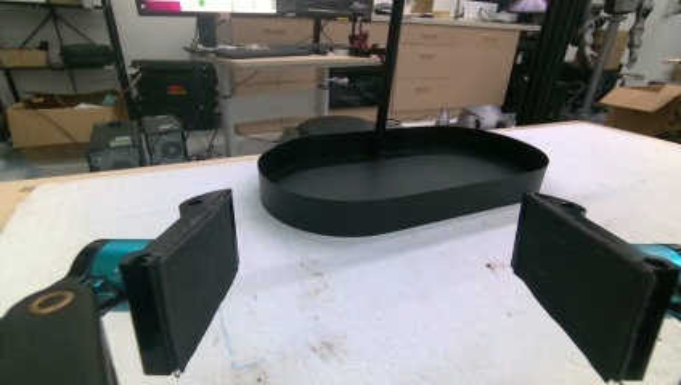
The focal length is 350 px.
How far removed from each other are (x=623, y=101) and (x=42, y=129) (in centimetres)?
273.8

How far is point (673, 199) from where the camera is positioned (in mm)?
382

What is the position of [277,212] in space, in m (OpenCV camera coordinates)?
(-0.049, 0.017, 0.277)

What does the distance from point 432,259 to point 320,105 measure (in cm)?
188.8

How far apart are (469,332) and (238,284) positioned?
133 millimetres

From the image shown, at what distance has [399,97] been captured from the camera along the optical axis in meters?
2.447

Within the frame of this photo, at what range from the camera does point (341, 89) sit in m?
2.368

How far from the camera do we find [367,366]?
6.31 inches

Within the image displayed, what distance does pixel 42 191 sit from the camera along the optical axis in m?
0.315

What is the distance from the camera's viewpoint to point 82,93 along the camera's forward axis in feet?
7.963

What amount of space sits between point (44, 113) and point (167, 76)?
2.189ft

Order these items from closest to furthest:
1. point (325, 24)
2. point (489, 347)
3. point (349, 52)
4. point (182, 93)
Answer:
1. point (489, 347)
2. point (349, 52)
3. point (325, 24)
4. point (182, 93)

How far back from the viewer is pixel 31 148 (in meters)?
1.891

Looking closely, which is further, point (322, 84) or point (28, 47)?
point (28, 47)

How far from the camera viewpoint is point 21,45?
234.9cm

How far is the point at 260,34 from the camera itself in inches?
68.74

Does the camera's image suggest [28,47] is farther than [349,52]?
Yes

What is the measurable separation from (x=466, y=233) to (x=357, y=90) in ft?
7.402

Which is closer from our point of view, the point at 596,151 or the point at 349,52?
the point at 596,151

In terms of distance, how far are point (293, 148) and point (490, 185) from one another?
0.640 feet

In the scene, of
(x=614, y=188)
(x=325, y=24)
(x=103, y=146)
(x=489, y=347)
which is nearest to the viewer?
(x=489, y=347)

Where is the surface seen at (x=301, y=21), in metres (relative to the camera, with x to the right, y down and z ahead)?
(-0.200, -0.905, 1.839)

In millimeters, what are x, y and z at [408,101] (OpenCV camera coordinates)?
(500, -644, 2489)
